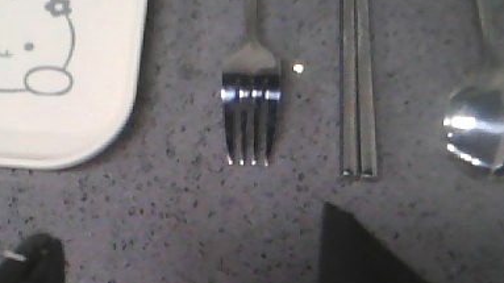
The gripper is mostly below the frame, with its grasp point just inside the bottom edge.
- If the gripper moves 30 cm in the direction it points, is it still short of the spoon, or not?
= Nope
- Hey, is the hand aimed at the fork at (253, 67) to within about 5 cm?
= Yep
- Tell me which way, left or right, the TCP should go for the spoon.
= right
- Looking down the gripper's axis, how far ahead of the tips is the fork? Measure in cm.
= 16
